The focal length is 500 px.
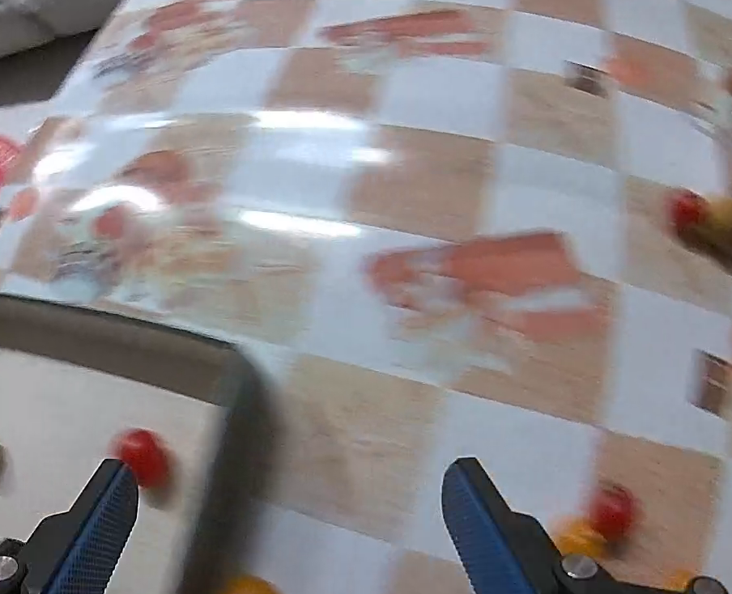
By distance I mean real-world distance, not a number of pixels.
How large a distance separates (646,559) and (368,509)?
0.117m

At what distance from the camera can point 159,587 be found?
168 mm

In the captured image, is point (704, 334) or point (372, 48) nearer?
point (704, 334)

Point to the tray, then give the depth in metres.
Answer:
[44,400], 0.209 metres

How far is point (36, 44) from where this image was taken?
45.49 inches

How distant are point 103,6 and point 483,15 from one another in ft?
3.666

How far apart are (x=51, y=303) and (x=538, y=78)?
28.0 cm

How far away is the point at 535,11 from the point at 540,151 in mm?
128

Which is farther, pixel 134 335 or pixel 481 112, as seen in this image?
pixel 481 112

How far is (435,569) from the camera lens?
16.6cm

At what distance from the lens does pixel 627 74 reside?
9.85 inches

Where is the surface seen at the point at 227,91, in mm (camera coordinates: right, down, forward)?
(-81, -129, 281)

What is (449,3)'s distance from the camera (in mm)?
290

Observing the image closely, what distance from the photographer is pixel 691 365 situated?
0.599ft

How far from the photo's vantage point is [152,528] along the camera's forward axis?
18.0cm

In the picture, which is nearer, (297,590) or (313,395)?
(297,590)

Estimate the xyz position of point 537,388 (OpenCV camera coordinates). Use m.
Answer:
(0.069, 0.035, 0.189)

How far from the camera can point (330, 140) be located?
251mm
